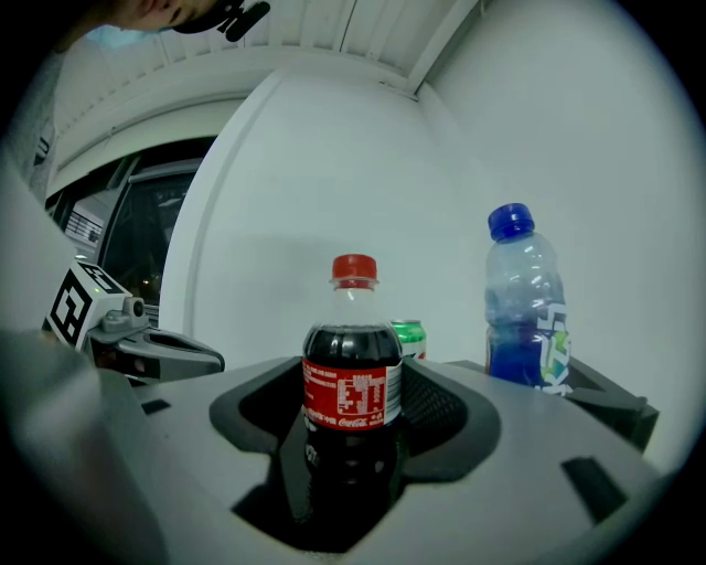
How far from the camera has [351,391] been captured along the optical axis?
0.068m

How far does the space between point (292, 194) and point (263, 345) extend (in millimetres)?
425

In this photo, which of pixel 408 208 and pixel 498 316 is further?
pixel 408 208

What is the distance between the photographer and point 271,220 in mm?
420

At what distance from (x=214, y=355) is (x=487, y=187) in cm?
87.4

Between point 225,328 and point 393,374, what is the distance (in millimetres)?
436

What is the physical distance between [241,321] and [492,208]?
2.906 ft

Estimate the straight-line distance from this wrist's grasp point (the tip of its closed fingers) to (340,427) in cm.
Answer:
4.6

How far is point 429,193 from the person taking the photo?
59.0cm

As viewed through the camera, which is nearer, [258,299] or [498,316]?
[498,316]

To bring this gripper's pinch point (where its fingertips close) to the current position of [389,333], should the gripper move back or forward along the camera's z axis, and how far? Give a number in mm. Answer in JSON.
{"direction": "back", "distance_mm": 21}

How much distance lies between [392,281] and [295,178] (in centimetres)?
44.0

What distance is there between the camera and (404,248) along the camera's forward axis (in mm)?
507

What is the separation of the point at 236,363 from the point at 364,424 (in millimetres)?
420

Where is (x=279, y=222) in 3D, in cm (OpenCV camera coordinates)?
(-20.4, -15.6, 42.3)

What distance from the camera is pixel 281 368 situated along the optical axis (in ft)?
0.241

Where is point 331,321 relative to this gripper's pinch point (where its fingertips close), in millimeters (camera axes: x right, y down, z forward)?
(-5, -30, -20)

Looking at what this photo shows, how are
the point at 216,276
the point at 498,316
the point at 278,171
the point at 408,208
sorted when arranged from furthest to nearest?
the point at 408,208 > the point at 278,171 > the point at 216,276 > the point at 498,316

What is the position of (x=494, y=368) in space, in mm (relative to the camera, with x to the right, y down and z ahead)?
(104, 66, 92)

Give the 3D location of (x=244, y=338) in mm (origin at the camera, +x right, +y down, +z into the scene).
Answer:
(-267, 145, 351)

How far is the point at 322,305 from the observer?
41.3 cm

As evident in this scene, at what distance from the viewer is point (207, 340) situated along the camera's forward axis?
0.325m

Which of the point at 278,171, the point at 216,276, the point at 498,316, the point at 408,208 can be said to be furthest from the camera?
the point at 408,208

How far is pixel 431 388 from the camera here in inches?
2.37

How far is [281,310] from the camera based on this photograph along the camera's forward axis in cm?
38.6

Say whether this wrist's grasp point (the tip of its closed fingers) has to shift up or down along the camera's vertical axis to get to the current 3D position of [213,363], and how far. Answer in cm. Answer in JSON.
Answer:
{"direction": "down", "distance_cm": 2.6}

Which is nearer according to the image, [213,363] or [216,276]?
[213,363]
